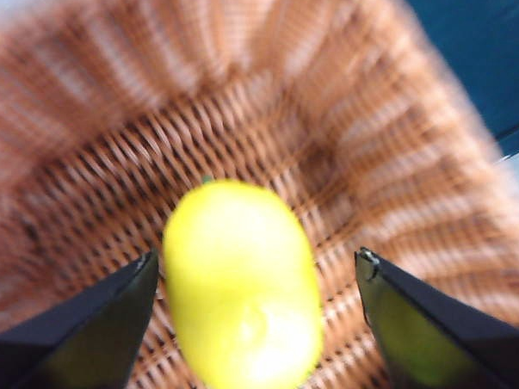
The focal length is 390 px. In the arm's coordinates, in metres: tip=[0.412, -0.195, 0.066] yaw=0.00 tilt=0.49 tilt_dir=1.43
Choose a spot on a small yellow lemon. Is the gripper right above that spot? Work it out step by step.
Small yellow lemon: pixel (242, 287)
Where the gripper would land: (258, 261)
Error right in the picture ≈ -0.006 m
Error up in the picture ≈ -0.007 m
Picture right, in the arm's axes = (cos(yaw), sin(yaw)) = (cos(0.00), sin(0.00)) = (1.000, 0.000)
Picture up, in the arm's axes = (-sin(yaw), cos(yaw)) = (0.000, 1.000)
Move = error right × picture right + error up × picture up = -0.006 × (1.000, 0.000) + (-0.007) × (0.000, 1.000) = (-0.006, -0.007) m
New position = tip + move = (0.412, -0.195) + (-0.006, -0.007) = (0.406, -0.202) m
Distance to move = √((-0.006)² + (-0.007)²) = 0.009 m
Lined up (within 0.02 m)? 0.009 < 0.02, so yes
